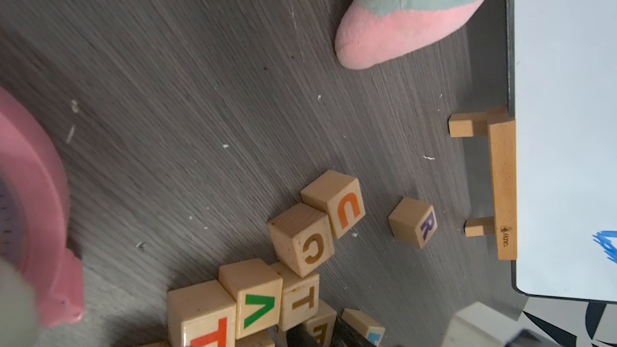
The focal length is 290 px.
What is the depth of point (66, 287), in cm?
10.3
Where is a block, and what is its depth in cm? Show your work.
Pixel: (300, 228)
Edge pixels: (276, 255), (329, 222)
Span in pixels = √((329 − 276)² + (255 − 222)²) = 62 px
Real span ≈ 4.0 cm
Distance = focal length × real span / span in pixels = 290 × 4.0 / 62 = 18.7 cm
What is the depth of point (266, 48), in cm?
16.3
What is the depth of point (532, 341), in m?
0.116
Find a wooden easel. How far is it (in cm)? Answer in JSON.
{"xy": [491, 123], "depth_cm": 25.6}
